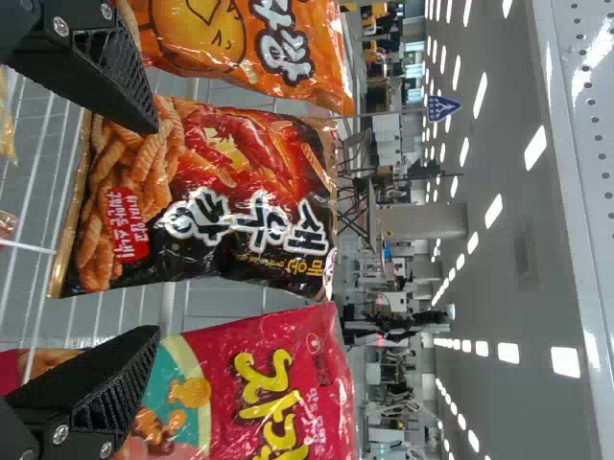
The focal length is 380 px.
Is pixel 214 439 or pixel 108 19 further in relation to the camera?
pixel 214 439

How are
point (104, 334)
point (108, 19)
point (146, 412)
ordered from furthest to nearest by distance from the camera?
point (104, 334), point (146, 412), point (108, 19)

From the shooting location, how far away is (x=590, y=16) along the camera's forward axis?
0.33 meters

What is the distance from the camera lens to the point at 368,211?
4044 mm

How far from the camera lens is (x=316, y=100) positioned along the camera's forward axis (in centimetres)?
34.3

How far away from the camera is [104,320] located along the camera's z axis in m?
0.29

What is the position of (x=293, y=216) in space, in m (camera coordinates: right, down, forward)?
(-0.014, -0.009, 0.300)

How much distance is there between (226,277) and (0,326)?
0.15 m

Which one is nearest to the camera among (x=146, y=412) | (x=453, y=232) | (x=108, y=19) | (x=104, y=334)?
(x=108, y=19)

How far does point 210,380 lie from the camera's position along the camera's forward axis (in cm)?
26.2

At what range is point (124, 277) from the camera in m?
0.25

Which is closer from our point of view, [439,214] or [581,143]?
[581,143]

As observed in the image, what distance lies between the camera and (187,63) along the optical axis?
29.2 centimetres

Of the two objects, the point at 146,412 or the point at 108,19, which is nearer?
the point at 108,19

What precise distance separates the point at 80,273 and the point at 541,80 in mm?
396

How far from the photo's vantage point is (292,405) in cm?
26.8

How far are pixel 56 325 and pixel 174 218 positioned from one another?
107 mm

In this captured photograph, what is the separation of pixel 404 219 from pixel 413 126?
1.77 metres

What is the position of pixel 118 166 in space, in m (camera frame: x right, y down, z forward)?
(-0.132, -0.042, 0.257)

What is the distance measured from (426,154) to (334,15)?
6.57 m

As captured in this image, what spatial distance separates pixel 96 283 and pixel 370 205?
3.91 meters

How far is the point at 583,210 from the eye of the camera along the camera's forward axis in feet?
0.94

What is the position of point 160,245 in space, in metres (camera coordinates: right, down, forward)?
(-0.103, 0.012, 0.257)
